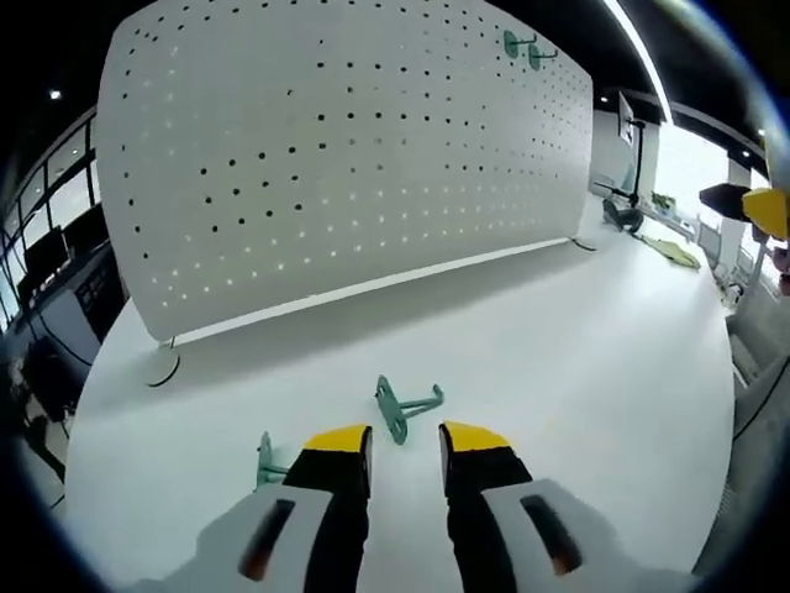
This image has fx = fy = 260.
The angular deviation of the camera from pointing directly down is 57 deg.
